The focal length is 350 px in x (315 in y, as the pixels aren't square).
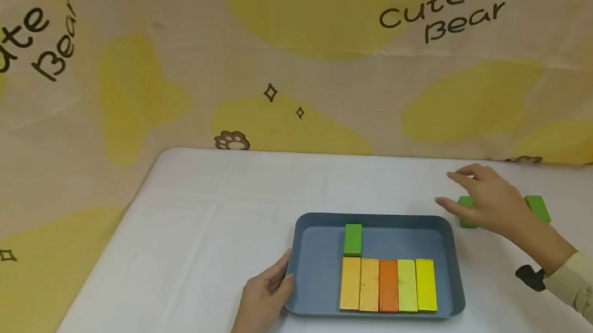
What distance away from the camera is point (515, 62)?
0.53m

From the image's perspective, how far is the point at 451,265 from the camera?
0.54m

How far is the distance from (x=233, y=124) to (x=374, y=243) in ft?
1.27

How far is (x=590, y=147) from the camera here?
60.6cm

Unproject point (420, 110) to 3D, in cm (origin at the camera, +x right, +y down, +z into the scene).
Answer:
(23.4, -11.9, 63.8)

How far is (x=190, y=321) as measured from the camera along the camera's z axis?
1.876 ft

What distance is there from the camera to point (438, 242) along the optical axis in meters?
0.58

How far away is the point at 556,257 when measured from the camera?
0.38 meters

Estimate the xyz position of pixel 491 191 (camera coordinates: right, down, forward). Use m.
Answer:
(0.267, 0.038, 0.445)

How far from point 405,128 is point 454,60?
0.575ft

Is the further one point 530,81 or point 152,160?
point 152,160

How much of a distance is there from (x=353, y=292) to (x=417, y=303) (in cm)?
10.1

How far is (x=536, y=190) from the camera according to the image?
63.0cm

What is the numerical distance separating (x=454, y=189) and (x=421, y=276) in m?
0.21

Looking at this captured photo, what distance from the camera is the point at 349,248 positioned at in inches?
22.99

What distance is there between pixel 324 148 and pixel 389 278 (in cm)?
33.4

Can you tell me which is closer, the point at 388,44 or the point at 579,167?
the point at 388,44

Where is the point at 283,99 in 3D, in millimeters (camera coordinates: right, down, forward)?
(-21, -139, 674)

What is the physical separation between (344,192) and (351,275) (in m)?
0.18

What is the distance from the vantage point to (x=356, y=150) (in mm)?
744

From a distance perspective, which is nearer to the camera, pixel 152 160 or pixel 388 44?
pixel 388 44
